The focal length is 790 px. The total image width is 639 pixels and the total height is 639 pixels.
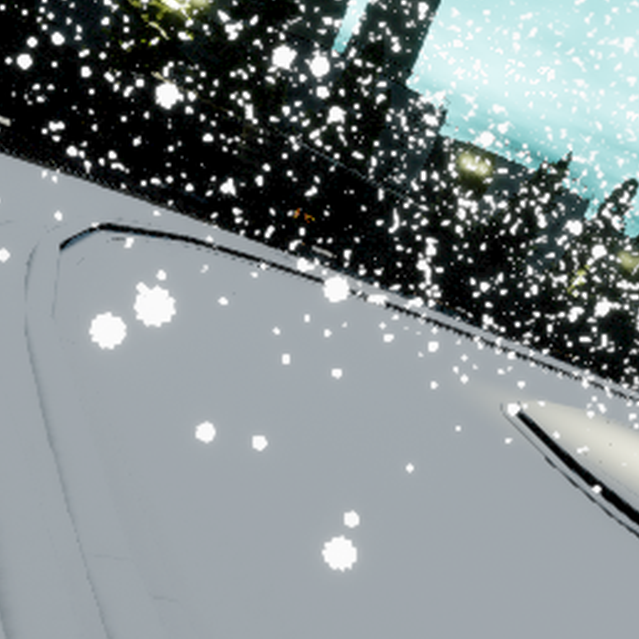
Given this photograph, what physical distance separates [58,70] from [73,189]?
11920 millimetres

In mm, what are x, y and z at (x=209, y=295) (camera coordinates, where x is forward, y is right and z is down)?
(17392, -2481, -479)

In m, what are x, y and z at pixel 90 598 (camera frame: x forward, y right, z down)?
(3.98, -1.21, 1.47)

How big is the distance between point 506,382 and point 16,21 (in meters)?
22.8

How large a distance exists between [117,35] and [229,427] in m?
39.9

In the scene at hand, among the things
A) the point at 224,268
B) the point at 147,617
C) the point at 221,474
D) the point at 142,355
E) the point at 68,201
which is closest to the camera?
the point at 147,617

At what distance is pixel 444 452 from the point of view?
41.8ft

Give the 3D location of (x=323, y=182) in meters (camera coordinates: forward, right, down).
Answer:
(40.19, 0.02, -6.70)

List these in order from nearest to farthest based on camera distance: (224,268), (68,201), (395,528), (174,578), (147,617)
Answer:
(147,617), (174,578), (395,528), (68,201), (224,268)

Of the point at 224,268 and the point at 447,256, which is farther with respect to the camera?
the point at 447,256

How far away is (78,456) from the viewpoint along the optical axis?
5517 millimetres

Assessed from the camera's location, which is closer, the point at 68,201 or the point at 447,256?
the point at 68,201

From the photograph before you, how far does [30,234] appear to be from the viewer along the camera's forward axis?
44.0 ft

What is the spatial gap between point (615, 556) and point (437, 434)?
359 cm

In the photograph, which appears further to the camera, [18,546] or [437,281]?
[437,281]

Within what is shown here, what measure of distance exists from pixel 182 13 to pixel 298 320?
98.1ft

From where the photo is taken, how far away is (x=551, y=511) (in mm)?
12077

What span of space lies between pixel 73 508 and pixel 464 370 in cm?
2234

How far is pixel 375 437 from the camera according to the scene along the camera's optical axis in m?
11.6

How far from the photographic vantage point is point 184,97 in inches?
1506

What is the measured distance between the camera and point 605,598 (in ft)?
29.9

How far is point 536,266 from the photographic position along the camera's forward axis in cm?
7837

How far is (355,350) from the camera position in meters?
19.4
